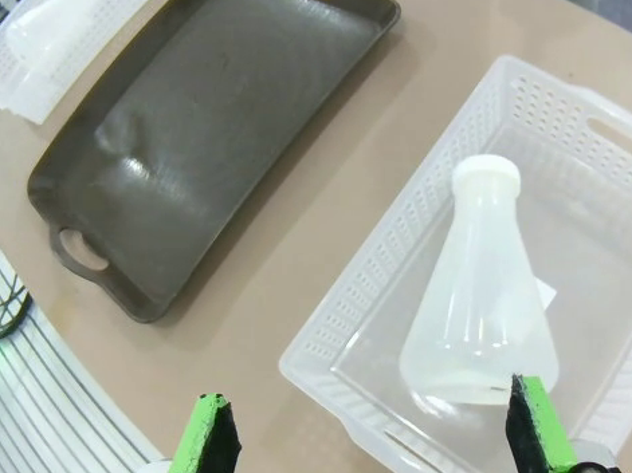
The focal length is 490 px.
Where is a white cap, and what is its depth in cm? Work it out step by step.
Pixel: (483, 164)
Edge pixels: (454, 169), (520, 177)
Size in pixels = √((520 − 454)² + (177 − 169)²) = 66 px
Real size ≈ 4.8 cm
Distance = focal length × real size ÷ size in pixels = 490 × 4.8 ÷ 66 = 35.6 cm
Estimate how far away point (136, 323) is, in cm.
42.9
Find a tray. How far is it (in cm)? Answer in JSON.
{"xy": [193, 113], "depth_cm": 46.3}
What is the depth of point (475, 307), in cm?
29.2
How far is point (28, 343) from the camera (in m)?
0.619
